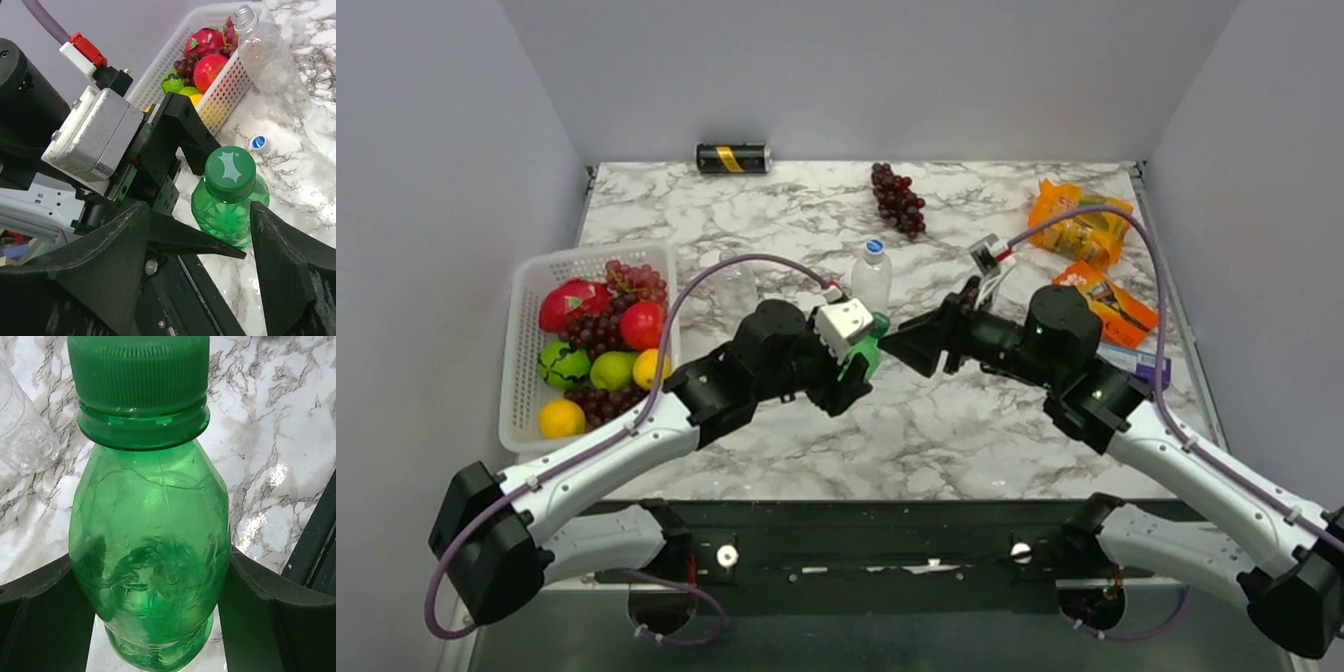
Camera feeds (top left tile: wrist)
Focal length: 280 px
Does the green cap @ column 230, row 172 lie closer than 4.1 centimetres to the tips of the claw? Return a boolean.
true

